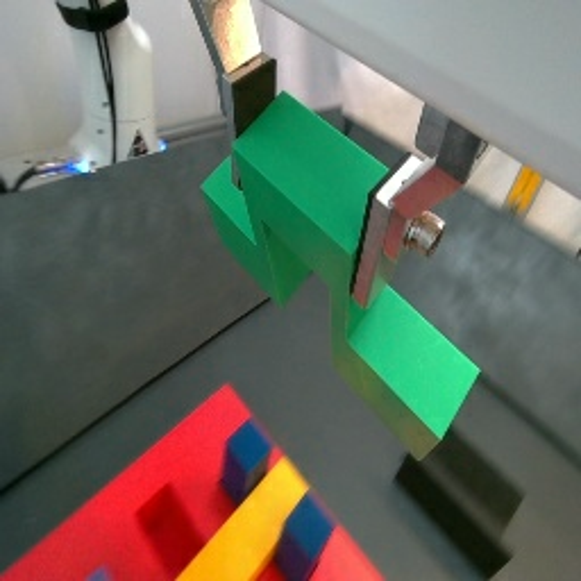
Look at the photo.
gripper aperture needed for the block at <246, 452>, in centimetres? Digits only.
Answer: 5.3
